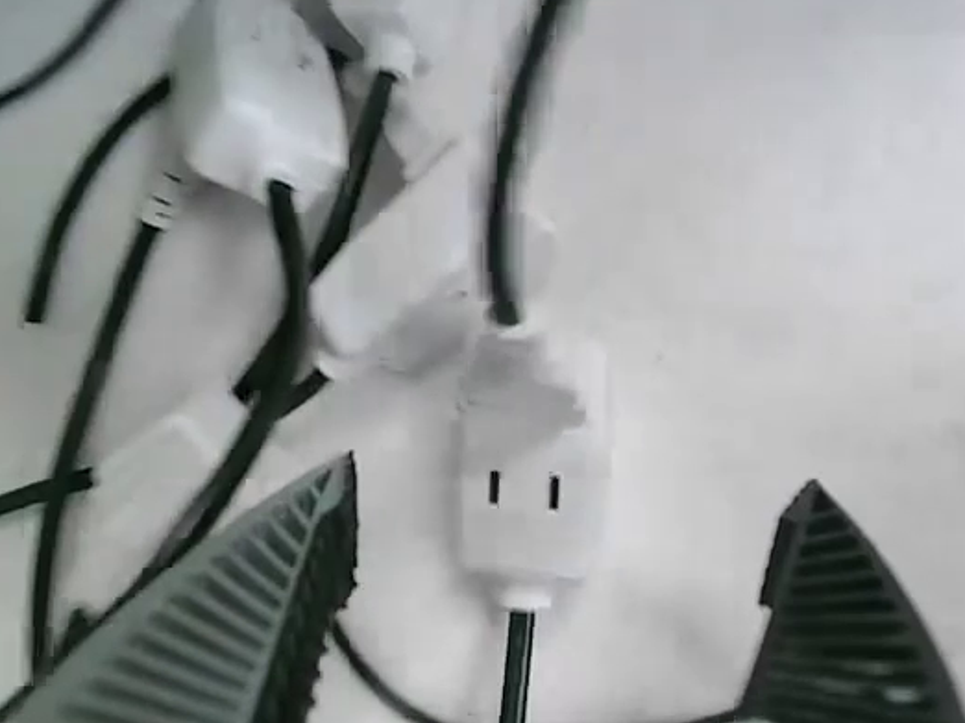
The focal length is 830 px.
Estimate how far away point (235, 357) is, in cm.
20.3
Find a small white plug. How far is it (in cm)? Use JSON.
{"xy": [254, 104], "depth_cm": 15.1}
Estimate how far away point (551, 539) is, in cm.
16.9
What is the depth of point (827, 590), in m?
0.094
